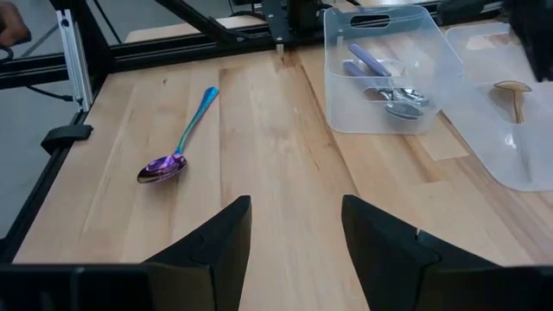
On which side of the gripper's jaws does the pale blue handle located at 212,92 appear in the photo, left or right?
Answer: left
Horizontally in the frame, is the hand to the right or left of the iridescent spoon located at 164,168?
Answer: right
Would a 800 mm forward shift leave the gripper's fingertips short of the pale blue handle located at 212,92? Yes or no?
Answer: no
Assess: does a 300 mm forward motion of the gripper take the fingertips past the iridescent spoon located at 164,168? Yes or no?
Answer: yes
